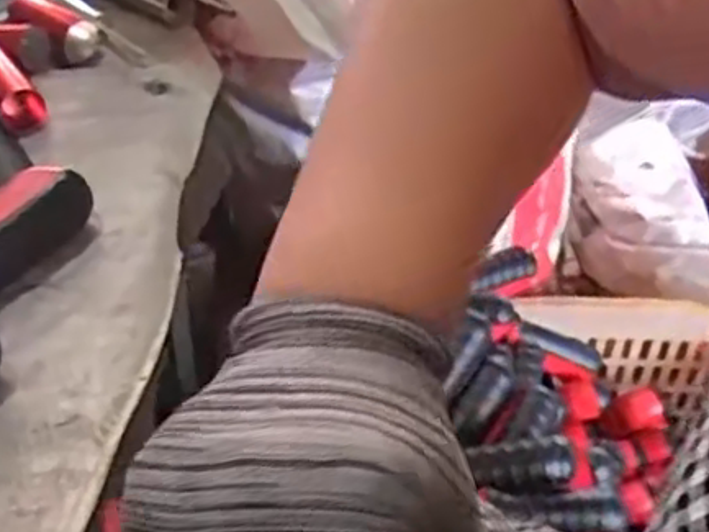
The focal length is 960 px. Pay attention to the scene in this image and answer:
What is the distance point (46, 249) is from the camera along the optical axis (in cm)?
48.5

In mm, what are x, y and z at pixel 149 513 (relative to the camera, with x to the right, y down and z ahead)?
(-51, 61, 232)

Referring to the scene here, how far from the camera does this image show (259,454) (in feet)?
0.736

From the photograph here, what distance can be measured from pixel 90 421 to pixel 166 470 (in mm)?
194

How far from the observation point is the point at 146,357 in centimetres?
44.4

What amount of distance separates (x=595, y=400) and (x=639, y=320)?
0.096 meters

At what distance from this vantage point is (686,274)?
3.150ft

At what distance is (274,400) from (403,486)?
4.1 centimetres

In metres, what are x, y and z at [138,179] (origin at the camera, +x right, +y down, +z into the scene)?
(-0.124, -0.049, 0.541)

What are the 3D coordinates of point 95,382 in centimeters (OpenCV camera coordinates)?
(-11.9, 5.3, 42.9)

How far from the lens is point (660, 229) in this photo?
0.967m

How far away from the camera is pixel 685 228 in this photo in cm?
95.9

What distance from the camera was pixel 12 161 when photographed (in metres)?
0.551

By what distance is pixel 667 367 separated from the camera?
98.8 cm

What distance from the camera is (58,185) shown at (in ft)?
1.602

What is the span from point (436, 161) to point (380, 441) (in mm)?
131
